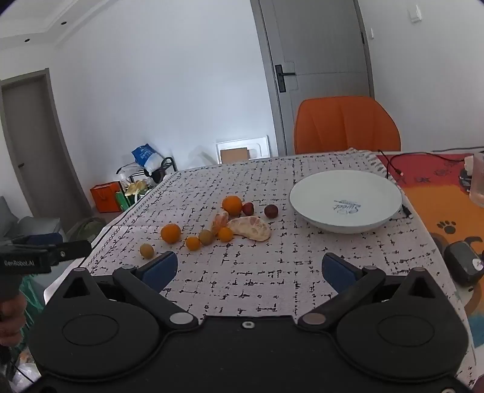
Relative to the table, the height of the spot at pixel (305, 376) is 180 millimetres.
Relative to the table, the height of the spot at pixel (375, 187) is 24 millimetres.
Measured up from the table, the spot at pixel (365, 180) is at 29 millimetres.
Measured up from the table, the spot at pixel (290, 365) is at 180 millimetres.
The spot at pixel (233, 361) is 181 millimetres above the table.
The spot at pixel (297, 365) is 180 millimetres above the table.
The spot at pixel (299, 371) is 180 millimetres above the table.
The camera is 231 millimetres above the table.
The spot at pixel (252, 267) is 0 millimetres above the table.
